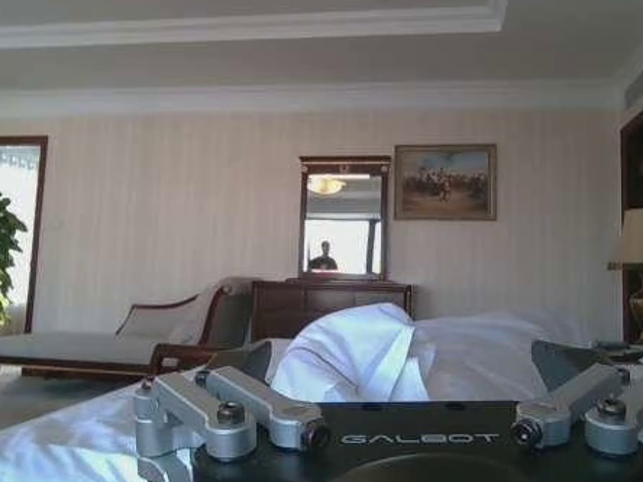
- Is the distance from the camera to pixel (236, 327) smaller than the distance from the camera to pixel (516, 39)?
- No.
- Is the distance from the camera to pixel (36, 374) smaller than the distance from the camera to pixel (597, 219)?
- No.
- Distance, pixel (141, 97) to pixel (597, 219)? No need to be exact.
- 3.9 m.
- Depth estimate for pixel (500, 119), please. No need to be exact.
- 4.4 m.
